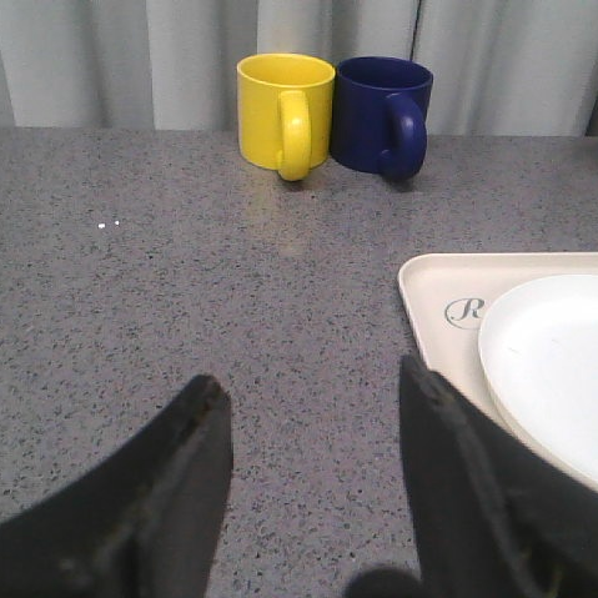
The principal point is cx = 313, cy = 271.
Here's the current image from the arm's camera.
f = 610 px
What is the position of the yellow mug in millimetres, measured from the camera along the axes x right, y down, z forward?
[-26, -155, 516]

